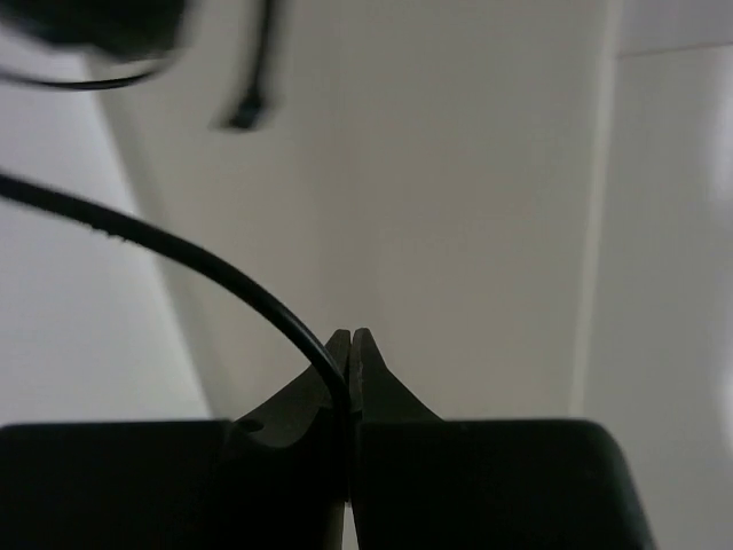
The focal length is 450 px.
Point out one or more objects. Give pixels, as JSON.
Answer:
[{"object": "thin black cord", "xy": [195, 259]}]

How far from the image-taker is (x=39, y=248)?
43.7 centimetres

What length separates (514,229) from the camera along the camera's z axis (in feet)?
1.675

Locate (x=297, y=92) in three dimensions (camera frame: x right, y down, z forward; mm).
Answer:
(-76, -198, 480)

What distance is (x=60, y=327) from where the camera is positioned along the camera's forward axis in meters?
0.459

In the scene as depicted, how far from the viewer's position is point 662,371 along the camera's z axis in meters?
0.570

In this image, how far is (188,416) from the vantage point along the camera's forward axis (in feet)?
2.171

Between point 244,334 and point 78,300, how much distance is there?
0.763ft

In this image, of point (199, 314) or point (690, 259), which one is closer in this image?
point (690, 259)

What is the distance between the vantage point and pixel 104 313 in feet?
1.687

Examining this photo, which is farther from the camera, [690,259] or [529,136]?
[690,259]

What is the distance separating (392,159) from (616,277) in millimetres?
292

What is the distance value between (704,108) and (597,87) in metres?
0.105

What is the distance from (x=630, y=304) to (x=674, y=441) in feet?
0.794

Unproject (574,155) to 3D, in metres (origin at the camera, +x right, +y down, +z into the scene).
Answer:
(0.211, -0.126, 0.461)

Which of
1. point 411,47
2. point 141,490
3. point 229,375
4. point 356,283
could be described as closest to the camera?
point 141,490

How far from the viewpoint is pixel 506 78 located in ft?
1.431

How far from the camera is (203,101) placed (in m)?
0.505
